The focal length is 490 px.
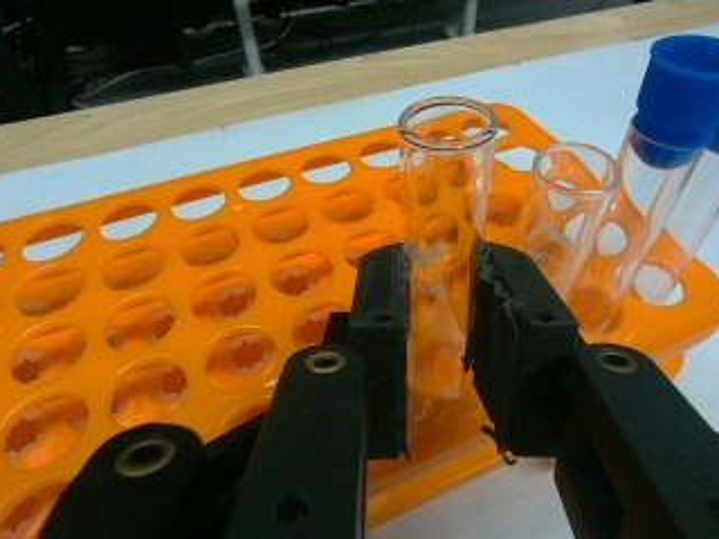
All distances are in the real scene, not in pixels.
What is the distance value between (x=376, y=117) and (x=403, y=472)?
0.769 feet

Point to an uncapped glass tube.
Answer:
(443, 236)

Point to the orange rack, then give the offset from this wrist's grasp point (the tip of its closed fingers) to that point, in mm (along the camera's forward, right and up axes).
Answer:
(142, 326), offset (26, -78, -8)

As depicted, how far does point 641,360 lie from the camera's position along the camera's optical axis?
6.8 cm

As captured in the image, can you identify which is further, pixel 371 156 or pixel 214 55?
pixel 214 55

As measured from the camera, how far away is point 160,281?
14.5 centimetres

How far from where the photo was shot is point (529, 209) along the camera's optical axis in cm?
8.4

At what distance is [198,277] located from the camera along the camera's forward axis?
0.478ft

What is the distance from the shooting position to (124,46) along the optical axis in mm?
1546

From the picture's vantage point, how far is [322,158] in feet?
0.60

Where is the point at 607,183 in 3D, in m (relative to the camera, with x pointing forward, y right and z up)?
(0.087, 0.046, 0.016)

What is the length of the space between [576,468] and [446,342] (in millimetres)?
31

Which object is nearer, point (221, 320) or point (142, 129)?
point (221, 320)

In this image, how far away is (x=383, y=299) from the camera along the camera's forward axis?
0.08m

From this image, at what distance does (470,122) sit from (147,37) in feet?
5.46

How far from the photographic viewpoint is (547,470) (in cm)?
14.7

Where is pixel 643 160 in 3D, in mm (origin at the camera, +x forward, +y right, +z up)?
(91, 55, 21)

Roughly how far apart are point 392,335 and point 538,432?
0.03 meters

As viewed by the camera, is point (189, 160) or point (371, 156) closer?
point (371, 156)
